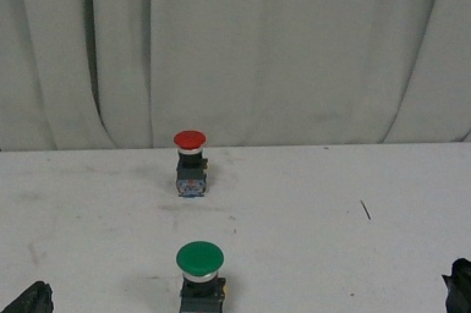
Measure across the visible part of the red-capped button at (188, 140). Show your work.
Real span ≈ 3.6 cm
Edges: (174, 140), (204, 140)
Span in pixels = 204 - 174 = 30 px
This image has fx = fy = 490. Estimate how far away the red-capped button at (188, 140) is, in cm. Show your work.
Distance from the camera = focal length * real span / span in pixels = 490 * 3.6 / 30 = 58.8 cm
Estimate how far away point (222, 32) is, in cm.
60.4
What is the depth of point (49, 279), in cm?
48.9
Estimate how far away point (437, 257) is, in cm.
49.9
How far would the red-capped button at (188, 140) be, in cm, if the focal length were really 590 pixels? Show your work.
Distance from the camera = focal length * real span / span in pixels = 590 * 3.6 / 30 = 70.8 cm
